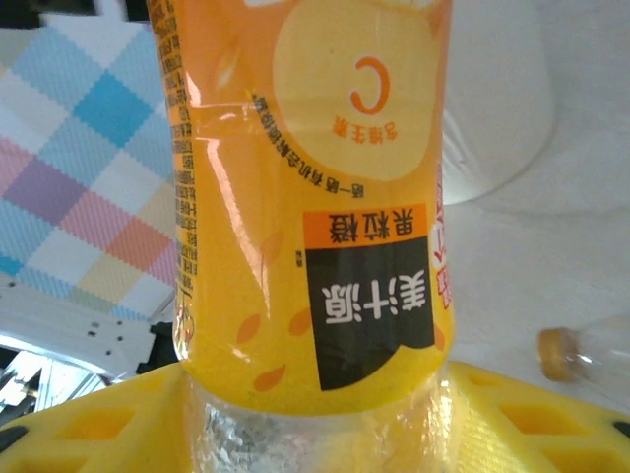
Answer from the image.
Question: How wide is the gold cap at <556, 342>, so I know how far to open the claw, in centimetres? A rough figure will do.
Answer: 3 centimetres, roughly.

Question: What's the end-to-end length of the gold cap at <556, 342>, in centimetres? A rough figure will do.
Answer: It's 4 centimetres long.

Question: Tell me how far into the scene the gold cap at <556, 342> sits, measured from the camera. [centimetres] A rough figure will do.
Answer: 29 centimetres from the camera.

